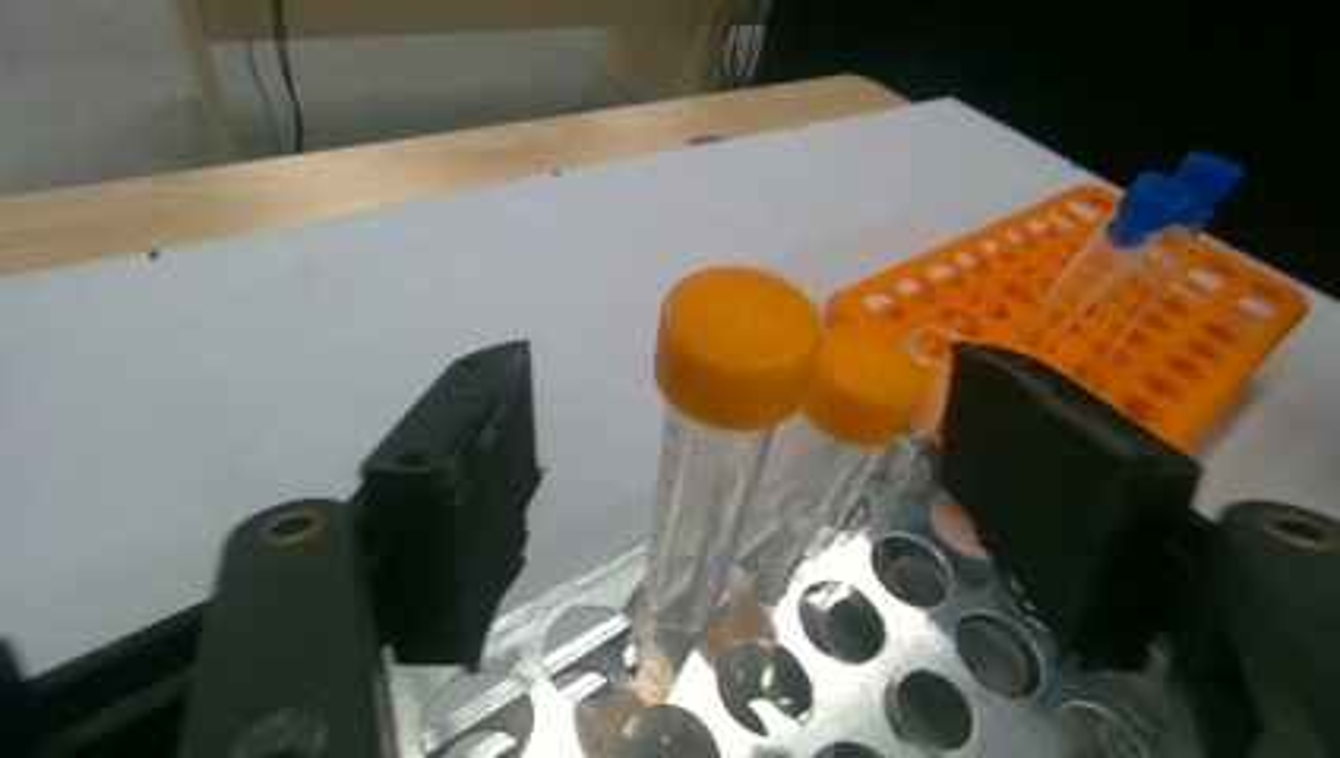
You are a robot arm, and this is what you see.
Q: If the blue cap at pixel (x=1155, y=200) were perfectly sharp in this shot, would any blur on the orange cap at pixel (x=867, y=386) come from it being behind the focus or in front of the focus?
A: in front of the focus
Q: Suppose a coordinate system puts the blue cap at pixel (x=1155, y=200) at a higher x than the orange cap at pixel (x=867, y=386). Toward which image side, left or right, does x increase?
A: right
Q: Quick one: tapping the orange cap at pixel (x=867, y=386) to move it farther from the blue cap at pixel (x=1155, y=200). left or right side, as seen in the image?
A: right
